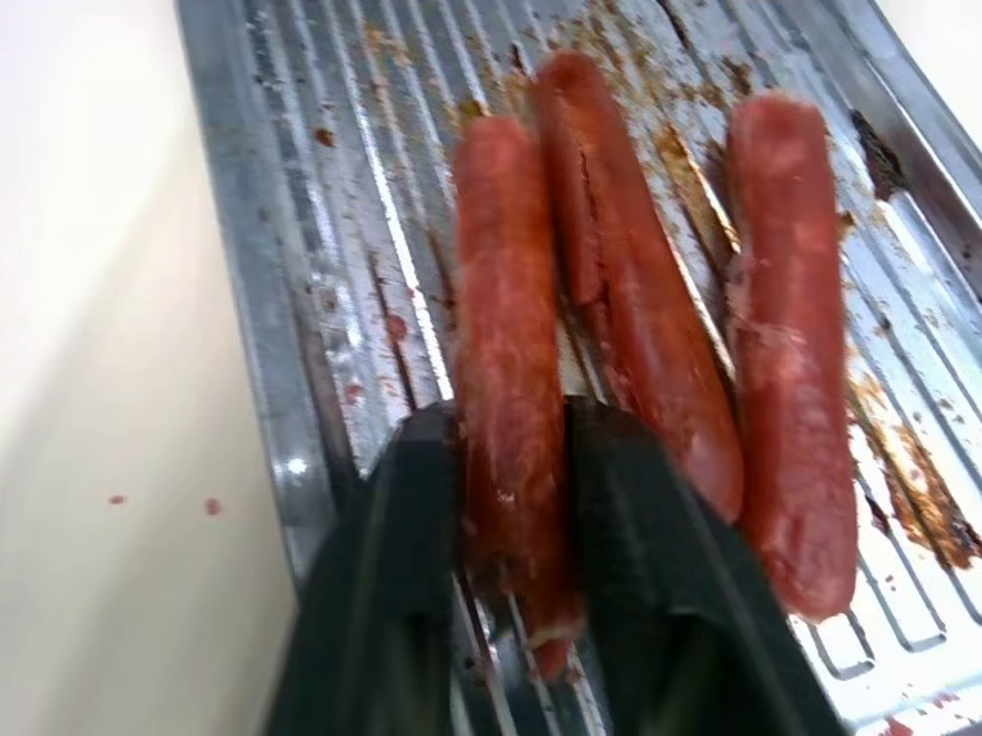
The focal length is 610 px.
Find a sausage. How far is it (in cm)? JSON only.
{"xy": [507, 384], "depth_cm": 8.8}
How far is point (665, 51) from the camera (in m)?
0.136
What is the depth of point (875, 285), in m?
0.116
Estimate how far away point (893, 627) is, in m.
0.096
